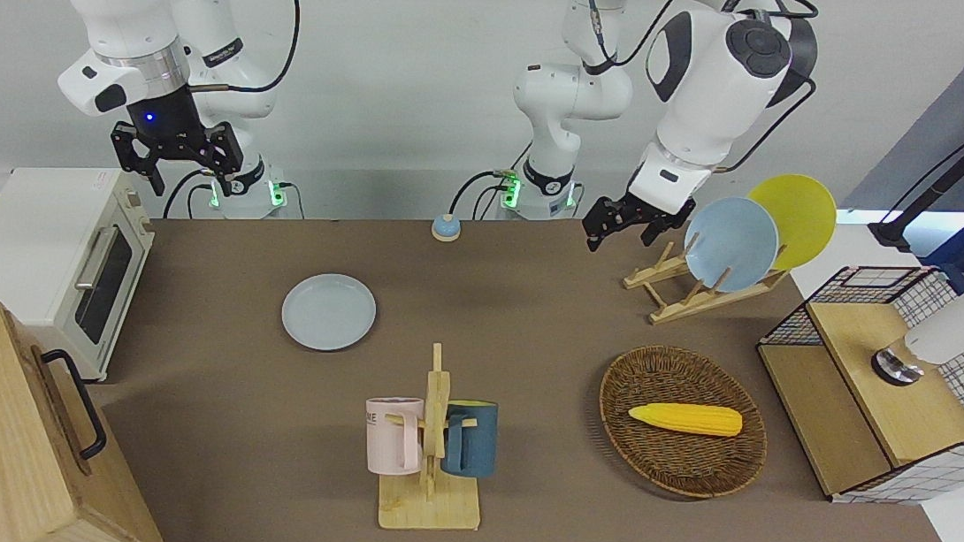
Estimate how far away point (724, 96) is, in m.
0.572
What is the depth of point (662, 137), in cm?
65.5
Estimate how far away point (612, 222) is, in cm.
79.1
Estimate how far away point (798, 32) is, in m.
0.620
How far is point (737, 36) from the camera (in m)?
0.554
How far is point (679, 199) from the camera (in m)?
0.647
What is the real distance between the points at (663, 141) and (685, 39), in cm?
11.0
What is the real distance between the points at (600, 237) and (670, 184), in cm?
16.0
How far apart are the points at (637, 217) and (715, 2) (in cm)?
30.8
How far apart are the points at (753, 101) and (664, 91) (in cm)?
10.4
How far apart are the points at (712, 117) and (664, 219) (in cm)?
24.6
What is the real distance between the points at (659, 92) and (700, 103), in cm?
7.4
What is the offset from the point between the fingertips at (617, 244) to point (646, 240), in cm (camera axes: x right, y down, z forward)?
4.3, -0.6, -0.4
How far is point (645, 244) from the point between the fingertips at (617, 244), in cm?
4.4
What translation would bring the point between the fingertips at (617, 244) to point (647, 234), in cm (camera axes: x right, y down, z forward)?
4.3, -1.4, -0.9
